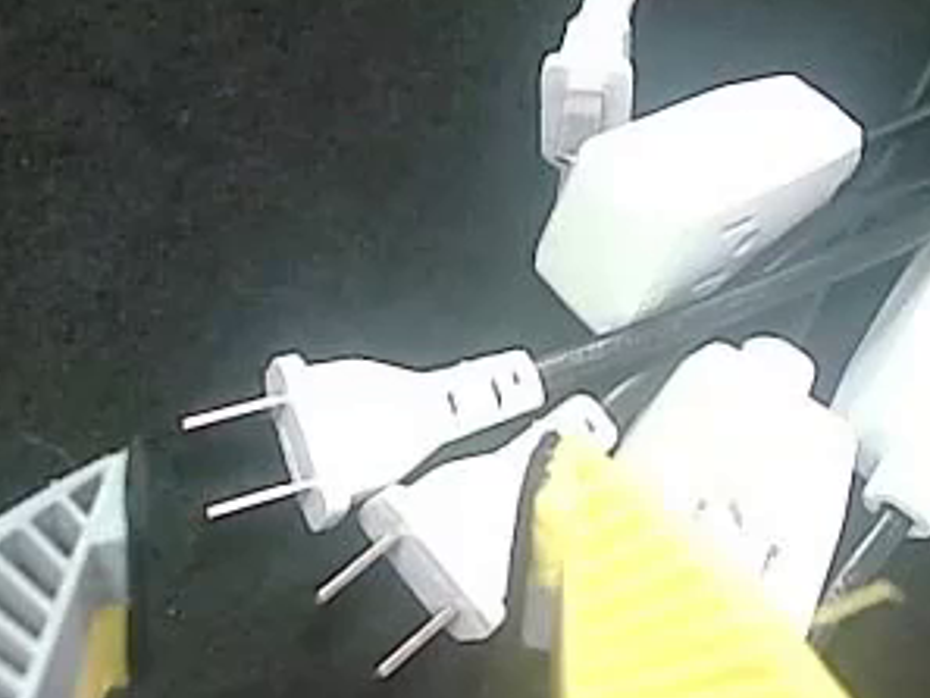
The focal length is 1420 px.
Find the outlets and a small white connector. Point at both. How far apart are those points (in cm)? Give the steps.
Outlets: at (690, 195), depth ≈ 20.4 cm
Small white connector: at (587, 51), depth ≈ 22.8 cm
Offset across the image ≈ 2.6 cm
Depth offset = 22.8 - 20.4 = 2.4 cm
Distance = √(offset across the image² + depth offset²) = √(2.6² + 2.4²) = 3.5 cm
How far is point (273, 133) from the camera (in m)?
0.233
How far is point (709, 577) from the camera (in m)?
0.101
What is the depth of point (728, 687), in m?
0.092
